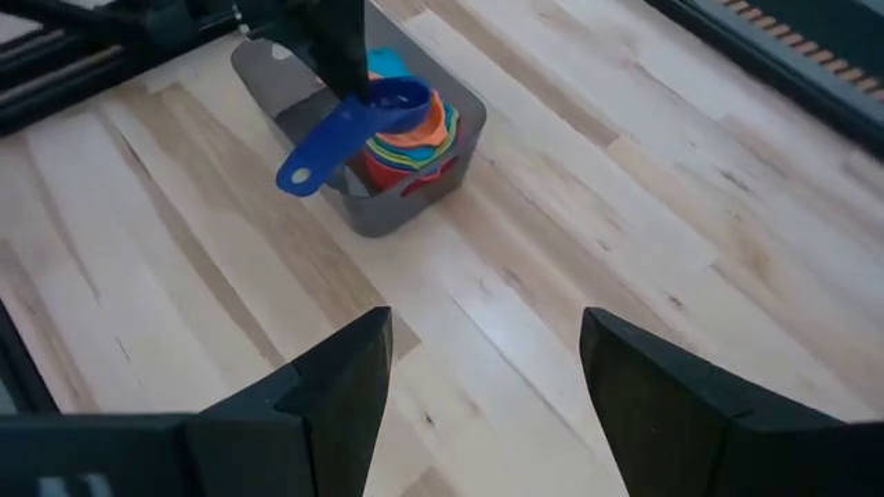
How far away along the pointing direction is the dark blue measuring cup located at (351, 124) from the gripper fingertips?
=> 191 mm
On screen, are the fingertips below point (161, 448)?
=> no
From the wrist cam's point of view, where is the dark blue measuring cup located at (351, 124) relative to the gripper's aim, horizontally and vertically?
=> 71 mm to the left and 29 mm up
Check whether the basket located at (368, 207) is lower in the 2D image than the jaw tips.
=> no
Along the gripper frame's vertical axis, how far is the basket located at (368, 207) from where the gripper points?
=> 39 mm down
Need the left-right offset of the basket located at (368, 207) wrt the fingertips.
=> 74 mm to the left
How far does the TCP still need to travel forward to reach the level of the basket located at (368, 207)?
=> 245 mm
